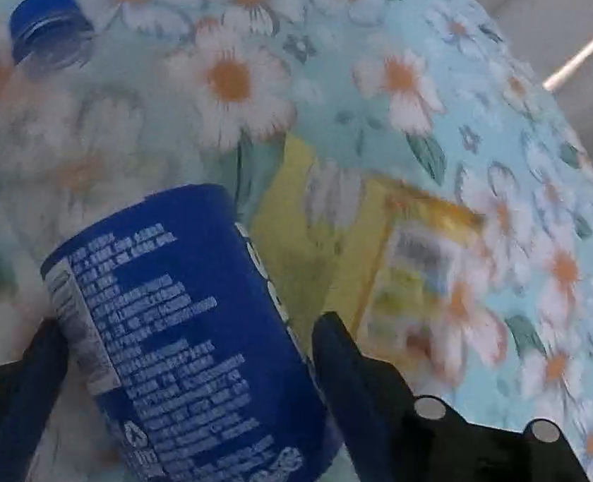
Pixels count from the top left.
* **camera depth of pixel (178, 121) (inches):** 6
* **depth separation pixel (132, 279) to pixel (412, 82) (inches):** 5
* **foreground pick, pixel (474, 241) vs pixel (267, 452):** pixel (267, 452)
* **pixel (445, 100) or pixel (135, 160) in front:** pixel (135, 160)
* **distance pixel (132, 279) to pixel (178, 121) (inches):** 3
